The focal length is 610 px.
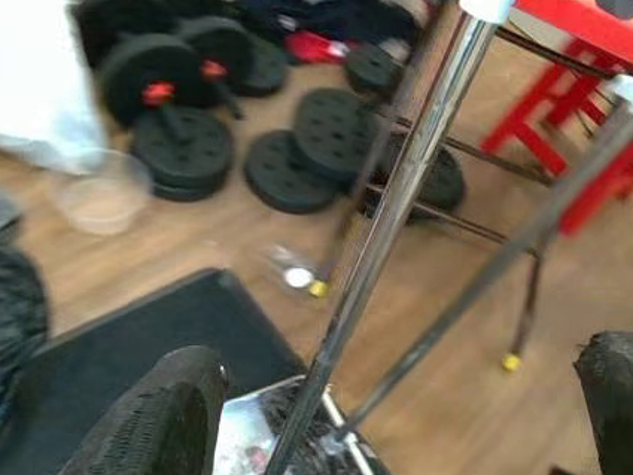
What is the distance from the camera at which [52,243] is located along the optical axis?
0.968 meters

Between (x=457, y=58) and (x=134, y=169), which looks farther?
(x=134, y=169)

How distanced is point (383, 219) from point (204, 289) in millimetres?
668

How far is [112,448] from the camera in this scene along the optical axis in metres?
0.072

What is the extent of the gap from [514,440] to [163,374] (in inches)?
39.63

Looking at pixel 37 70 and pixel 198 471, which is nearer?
pixel 198 471

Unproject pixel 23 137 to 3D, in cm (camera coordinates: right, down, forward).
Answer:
(-45.7, -15.5, 99.3)

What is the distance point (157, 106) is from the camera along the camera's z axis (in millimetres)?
1093

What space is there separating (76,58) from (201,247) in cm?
35.4

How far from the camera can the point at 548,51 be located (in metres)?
1.030

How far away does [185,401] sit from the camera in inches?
3.30

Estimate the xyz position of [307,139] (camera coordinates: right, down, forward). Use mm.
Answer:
(-16, -187, 1170)

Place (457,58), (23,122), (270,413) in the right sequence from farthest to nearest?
(23,122)
(270,413)
(457,58)

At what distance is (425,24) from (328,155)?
320 millimetres

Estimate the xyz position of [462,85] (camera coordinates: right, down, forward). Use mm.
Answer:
(67, -69, 273)

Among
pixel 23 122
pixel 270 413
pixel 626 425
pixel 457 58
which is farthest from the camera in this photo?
pixel 23 122

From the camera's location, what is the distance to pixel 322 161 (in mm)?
1142

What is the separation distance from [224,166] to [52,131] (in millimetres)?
271

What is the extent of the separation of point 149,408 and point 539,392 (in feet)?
3.558

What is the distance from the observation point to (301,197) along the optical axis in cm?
111.4

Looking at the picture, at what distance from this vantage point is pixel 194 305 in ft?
3.159

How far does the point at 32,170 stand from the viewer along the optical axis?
1036 millimetres
